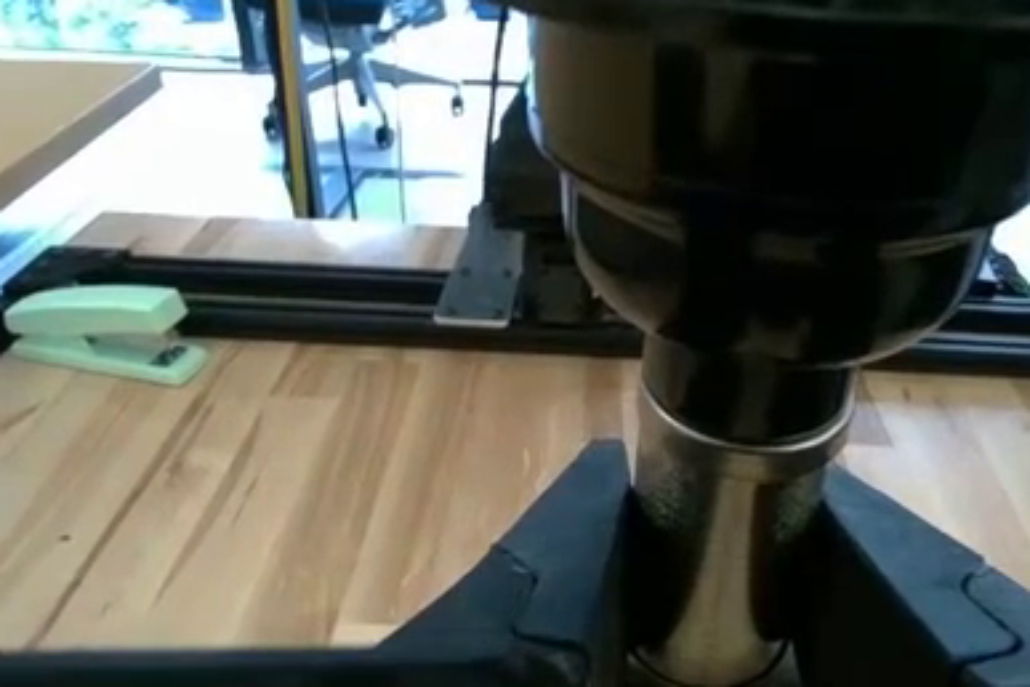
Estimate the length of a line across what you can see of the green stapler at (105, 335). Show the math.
Physical size ≈ 5.6 cm
Endpoints: (99, 370), (114, 286)
Size in the image = sqrt((114 - 99)^2 + (370 - 286)^2) = 85 px
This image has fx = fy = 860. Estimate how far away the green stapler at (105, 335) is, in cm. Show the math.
Depth = focal length * physical size / size in the image = 860 * 5.6 / 85 = 56.7 cm
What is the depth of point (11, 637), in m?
0.40
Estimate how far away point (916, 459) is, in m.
0.53
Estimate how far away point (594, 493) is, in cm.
8.9
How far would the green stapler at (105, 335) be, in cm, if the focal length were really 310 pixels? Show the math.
Depth = focal length * physical size / size in the image = 310 * 5.6 / 85 = 20.4 cm
